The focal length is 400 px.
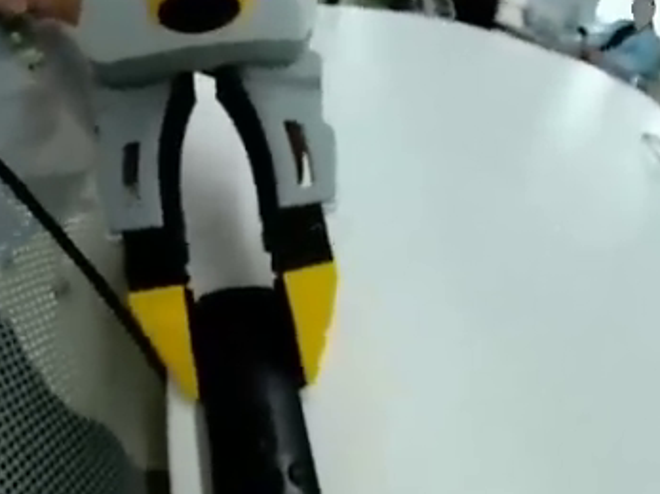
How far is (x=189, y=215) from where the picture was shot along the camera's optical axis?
223mm

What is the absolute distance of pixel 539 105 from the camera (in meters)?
0.44

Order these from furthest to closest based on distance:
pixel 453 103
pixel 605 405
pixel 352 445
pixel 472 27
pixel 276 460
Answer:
pixel 472 27, pixel 453 103, pixel 605 405, pixel 352 445, pixel 276 460

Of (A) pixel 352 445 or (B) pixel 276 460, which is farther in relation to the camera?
(A) pixel 352 445

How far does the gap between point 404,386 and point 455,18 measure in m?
2.34

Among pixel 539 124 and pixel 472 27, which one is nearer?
pixel 539 124

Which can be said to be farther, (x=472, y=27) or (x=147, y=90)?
(x=472, y=27)

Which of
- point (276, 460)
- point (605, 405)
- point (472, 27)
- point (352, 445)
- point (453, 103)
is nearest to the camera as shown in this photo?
point (276, 460)

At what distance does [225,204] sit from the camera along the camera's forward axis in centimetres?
23.2

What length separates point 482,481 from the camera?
0.451 feet

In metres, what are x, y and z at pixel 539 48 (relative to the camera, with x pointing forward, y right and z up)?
(0.741, 0.473, 0.470)

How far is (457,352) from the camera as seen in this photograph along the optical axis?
0.592 feet

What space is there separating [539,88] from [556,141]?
18.5cm

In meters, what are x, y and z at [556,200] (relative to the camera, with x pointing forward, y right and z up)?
(0.289, 0.182, 0.047)

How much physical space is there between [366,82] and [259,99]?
0.907ft

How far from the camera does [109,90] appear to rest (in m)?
0.13

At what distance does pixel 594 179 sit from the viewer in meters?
0.33

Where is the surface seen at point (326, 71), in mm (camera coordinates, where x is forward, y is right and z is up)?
(398, 1, 188)

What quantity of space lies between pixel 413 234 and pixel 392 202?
0.096 feet

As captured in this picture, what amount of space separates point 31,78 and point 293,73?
0.492 ft

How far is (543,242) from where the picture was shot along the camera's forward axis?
0.25 meters

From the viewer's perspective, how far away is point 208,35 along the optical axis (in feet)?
0.36

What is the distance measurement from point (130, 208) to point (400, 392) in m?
0.13
